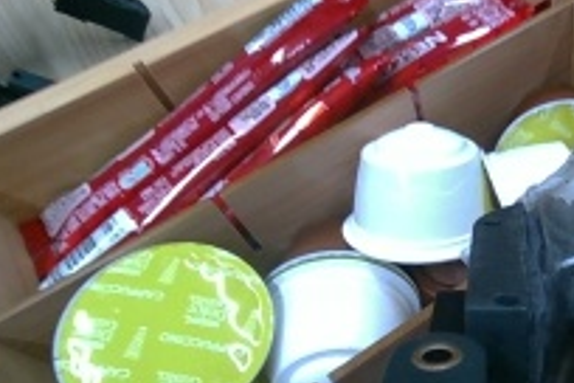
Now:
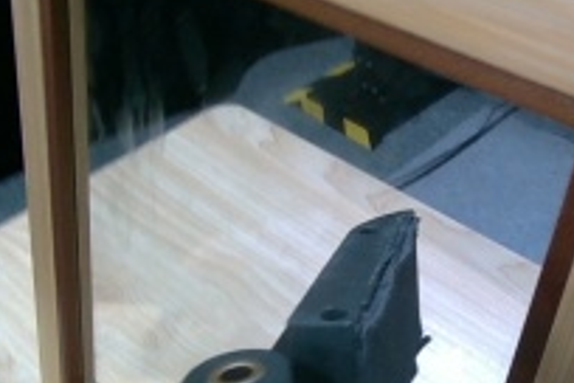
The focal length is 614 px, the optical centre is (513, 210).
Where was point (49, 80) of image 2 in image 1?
out of view
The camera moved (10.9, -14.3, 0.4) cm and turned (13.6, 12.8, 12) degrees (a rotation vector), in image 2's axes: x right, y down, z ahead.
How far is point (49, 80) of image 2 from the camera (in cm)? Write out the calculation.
Same point in image 1: out of view, so can't triangulate
Depth: about 19.7 cm
